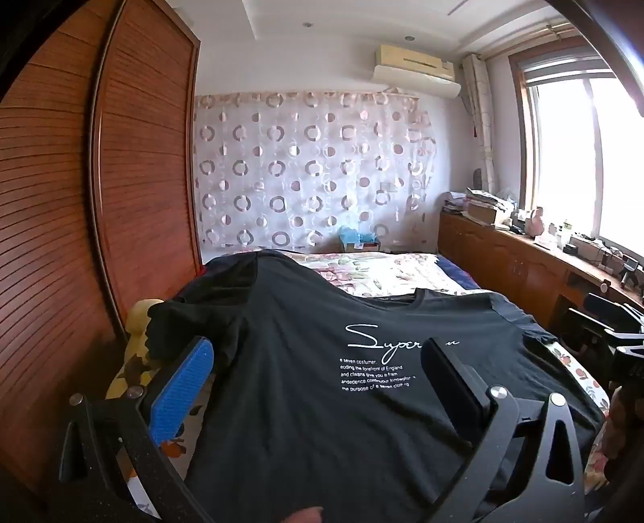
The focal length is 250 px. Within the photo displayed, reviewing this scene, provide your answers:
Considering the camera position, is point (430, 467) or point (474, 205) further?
point (474, 205)

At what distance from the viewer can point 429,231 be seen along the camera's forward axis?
217.4 centimetres

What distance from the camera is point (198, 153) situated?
1811 mm

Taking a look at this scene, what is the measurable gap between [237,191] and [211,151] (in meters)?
0.438

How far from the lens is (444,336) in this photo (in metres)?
0.356

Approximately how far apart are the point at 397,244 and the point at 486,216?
0.866 metres

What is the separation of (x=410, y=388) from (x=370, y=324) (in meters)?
0.124

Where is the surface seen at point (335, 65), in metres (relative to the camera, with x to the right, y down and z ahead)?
(0.165, -1.793, 1.607)

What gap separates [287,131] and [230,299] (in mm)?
1933

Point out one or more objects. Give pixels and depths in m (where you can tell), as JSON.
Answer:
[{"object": "circle-patterned curtain", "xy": [310, 169], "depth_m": 1.939}, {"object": "low wooden cabinet", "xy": [503, 258], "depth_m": 1.364}, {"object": "window", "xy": [580, 161]}, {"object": "slatted wooden wardrobe", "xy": [133, 169], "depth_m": 0.638}]

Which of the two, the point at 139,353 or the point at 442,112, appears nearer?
the point at 139,353

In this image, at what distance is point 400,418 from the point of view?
222 mm

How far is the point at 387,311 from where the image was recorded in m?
0.417

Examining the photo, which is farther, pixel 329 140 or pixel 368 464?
pixel 329 140

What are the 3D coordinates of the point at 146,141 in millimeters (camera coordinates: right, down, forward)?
(-635, -491, 682)

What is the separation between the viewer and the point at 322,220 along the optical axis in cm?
209.6

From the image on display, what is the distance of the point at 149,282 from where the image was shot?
77.8cm

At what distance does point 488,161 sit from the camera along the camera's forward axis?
1.667 meters
